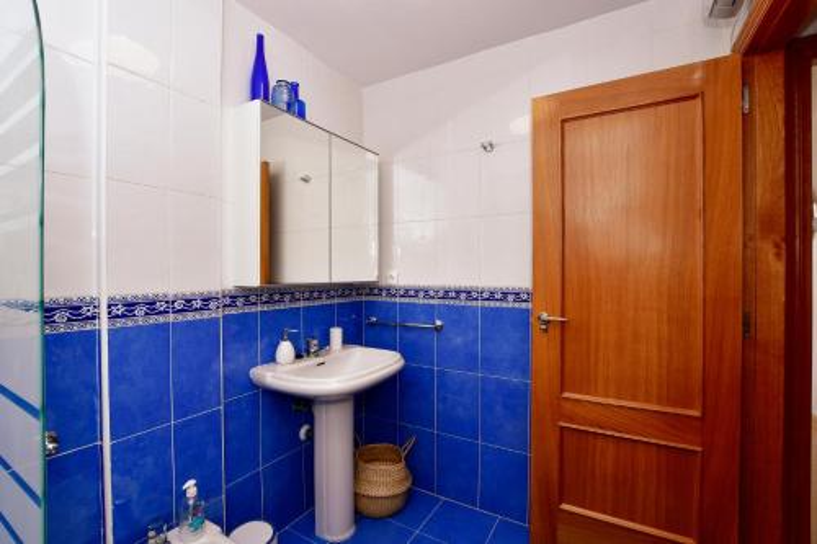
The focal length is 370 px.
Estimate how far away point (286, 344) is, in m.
1.62
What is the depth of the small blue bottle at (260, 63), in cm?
152.8
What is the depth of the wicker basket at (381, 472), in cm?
180.5
